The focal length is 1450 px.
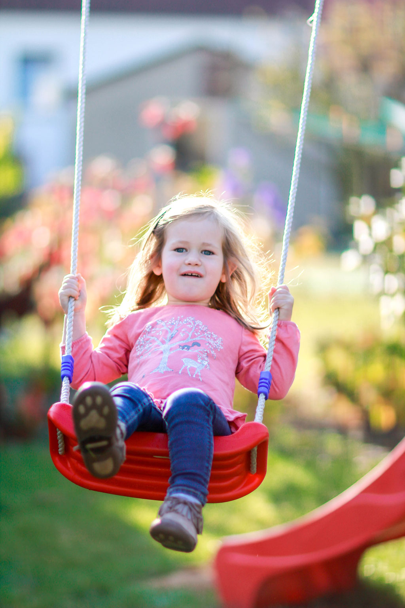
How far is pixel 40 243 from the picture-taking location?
40.9 feet

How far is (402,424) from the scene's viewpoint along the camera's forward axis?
12736mm

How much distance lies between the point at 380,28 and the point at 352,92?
9.03 feet

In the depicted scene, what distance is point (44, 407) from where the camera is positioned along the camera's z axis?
1350 cm

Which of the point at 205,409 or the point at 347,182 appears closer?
the point at 205,409

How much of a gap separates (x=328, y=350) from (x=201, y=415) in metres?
10.1

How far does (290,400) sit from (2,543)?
221 inches

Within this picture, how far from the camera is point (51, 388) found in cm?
1351

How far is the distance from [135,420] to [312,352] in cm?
1116

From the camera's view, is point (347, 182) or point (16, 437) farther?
point (347, 182)

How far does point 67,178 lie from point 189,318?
27.8 ft

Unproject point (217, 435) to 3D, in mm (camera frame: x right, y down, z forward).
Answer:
(45, 385, 4261)

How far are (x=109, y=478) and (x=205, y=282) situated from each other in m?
0.84

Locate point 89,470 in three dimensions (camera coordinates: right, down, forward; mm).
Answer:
(-285, 421, 3672)

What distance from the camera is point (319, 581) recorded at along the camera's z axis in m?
8.44

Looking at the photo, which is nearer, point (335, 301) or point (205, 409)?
point (205, 409)

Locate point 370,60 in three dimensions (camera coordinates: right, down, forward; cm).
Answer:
(347, -502, 2998)

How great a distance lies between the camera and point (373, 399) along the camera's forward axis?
12.8 metres

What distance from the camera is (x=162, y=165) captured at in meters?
12.7

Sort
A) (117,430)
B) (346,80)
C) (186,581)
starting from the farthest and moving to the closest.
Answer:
1. (346,80)
2. (186,581)
3. (117,430)

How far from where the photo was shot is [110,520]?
416 inches

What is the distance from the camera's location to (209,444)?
390cm

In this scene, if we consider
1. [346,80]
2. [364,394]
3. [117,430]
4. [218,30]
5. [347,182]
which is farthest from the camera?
[218,30]
